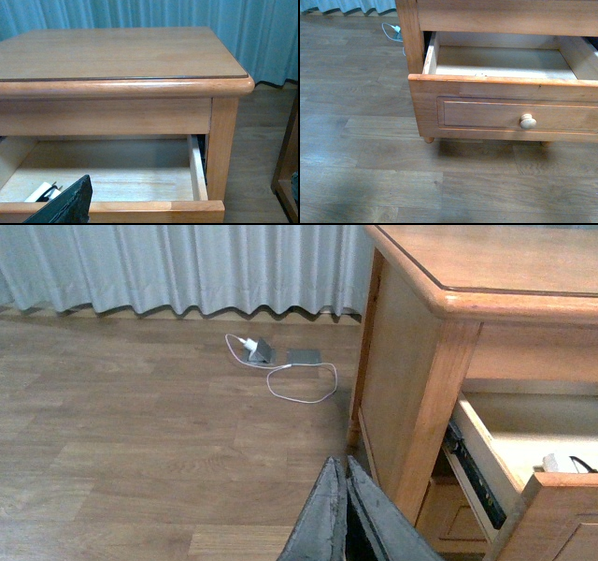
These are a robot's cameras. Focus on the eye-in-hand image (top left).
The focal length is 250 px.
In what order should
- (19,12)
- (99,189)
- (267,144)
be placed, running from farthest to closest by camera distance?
1. (19,12)
2. (267,144)
3. (99,189)

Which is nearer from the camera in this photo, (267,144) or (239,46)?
(267,144)

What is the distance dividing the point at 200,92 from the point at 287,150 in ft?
1.885

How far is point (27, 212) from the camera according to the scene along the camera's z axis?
25.9 centimetres

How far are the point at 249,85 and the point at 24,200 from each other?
0.396m

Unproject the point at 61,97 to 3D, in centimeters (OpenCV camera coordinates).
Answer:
(-11.9, -1.8, 34.8)

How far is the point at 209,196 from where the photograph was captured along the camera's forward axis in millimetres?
433

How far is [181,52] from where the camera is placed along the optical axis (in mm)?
455

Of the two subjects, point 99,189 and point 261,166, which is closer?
point 99,189

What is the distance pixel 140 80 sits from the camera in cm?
33.8

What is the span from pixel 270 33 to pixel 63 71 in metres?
1.638

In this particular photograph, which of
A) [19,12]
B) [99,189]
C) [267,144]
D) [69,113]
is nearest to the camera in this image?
[69,113]

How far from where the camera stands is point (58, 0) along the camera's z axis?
133.8cm

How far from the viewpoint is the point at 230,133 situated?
1.217ft

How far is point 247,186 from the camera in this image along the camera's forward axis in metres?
0.874

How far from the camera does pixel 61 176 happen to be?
0.452 metres

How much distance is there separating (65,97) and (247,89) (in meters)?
0.248

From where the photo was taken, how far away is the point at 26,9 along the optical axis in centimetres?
134.1

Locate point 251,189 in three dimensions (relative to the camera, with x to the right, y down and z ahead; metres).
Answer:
(0.377, 0.285, 0.859)

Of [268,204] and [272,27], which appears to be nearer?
[268,204]

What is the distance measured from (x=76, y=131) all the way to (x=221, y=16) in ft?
4.725

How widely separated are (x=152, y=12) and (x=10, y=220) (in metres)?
1.407

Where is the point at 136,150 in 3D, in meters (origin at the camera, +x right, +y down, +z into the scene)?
(-0.024, 0.080, 0.506)
